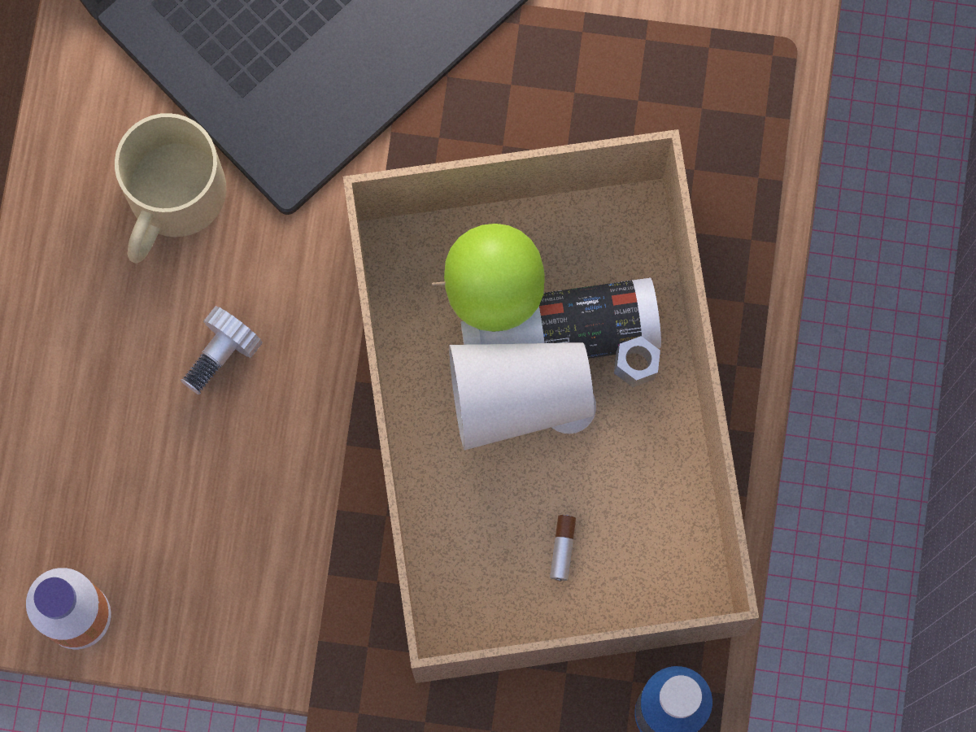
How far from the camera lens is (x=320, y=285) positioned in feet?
7.413

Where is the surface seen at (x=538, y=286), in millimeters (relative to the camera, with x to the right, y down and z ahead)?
(38, -61, 2145)

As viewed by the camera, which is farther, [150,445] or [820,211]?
[820,211]

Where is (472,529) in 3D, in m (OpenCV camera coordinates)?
(-0.012, 0.129, 2.213)

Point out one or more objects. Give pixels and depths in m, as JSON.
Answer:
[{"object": "battery", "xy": [563, 547], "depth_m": 2.196}, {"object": "mug", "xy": [168, 179], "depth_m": 2.274}]

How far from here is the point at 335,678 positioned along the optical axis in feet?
7.195

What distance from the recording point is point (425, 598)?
7.226 feet

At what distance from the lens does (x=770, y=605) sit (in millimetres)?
3057

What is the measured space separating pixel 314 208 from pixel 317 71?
0.370ft

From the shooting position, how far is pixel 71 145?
2.284 m

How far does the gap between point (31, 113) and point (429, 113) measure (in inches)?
12.76

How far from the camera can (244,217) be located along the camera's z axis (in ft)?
7.451

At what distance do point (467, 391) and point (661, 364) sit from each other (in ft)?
0.647

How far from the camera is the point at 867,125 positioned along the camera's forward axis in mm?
3166

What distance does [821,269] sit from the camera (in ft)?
10.278

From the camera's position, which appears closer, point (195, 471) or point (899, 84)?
point (195, 471)

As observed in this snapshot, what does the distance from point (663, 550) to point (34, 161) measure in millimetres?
598

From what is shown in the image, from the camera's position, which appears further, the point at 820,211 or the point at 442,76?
the point at 820,211
